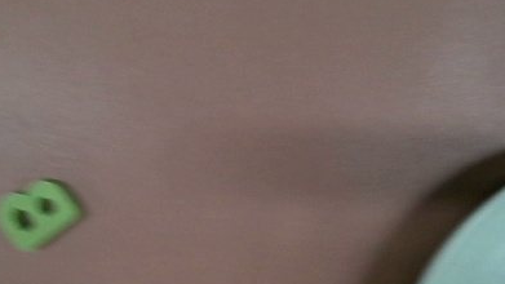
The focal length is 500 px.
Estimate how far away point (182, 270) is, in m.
0.227
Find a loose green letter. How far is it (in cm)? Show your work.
Pixel: (36, 214)
Edge pixels: (3, 234), (70, 192)
Apparent size = sqrt((70 - 3)^2 + (234 - 192)^2) = 79 px
Real size ≈ 3.4 cm
Depth = focal length * real size / apparent size = 500 * 3.4 / 79 = 21.5 cm
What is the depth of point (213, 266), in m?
0.227
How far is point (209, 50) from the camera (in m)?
0.212
